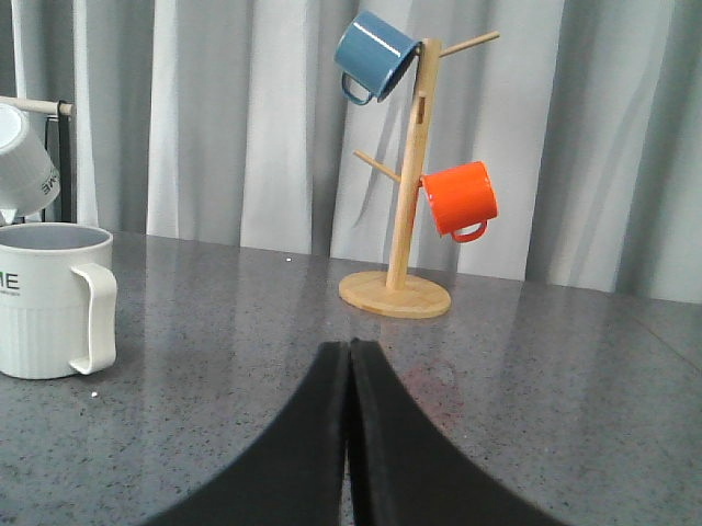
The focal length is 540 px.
> Which of the surface at [162, 106] and the surface at [671, 498] is the camera farther from?
A: the surface at [162, 106] B: the surface at [671, 498]
A
> How much further from the lens than the surface at [426, 484] is the surface at [52, 459]?
A: 9.6 in B: 4.9 in C: 1.3 in D: 2.5 in
A
> How far away from the viewer does the surface at [161, 44] sit?
A: 18.3 in B: 28.2 in
B
> i need the depth for the surface at [522, 441]
A: 14.9 in B: 22.3 in
A
> Say the depth of the surface at [620, 242].
A: 55.3 in B: 30.0 in C: 102.0 in D: 16.3 in
B
